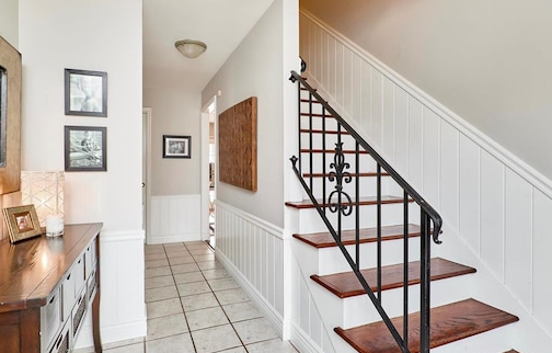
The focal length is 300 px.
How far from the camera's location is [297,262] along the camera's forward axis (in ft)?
6.80

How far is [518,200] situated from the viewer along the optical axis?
5.76ft

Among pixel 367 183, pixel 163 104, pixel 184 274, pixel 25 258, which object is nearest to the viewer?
pixel 25 258

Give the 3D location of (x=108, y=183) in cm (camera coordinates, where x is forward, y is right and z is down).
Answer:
(204, -116, 5)

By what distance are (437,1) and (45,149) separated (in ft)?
9.24

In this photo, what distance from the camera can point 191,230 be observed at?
4954 millimetres

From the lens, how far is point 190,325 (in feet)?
7.59

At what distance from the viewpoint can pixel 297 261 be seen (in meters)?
2.07

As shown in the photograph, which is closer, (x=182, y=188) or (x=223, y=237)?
(x=223, y=237)

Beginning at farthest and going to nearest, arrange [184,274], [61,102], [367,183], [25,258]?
[184,274] > [367,183] > [61,102] > [25,258]

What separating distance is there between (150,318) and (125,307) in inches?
13.9

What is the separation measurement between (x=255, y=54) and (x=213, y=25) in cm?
46

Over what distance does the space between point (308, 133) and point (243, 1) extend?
3.83 ft

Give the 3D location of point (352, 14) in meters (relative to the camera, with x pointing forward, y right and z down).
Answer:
(2.94, 0.72, -1.56)

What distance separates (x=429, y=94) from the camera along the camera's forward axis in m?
2.21

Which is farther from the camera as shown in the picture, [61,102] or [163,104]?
[163,104]

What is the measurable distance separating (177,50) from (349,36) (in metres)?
1.79

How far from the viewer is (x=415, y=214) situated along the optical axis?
2.43 m

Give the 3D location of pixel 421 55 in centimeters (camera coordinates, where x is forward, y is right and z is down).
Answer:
(226, 105, -89)

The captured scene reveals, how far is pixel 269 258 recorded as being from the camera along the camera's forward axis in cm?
238

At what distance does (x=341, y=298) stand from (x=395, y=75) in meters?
1.78

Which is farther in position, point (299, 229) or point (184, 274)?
point (184, 274)

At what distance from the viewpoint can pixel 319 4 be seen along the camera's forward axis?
11.4 ft
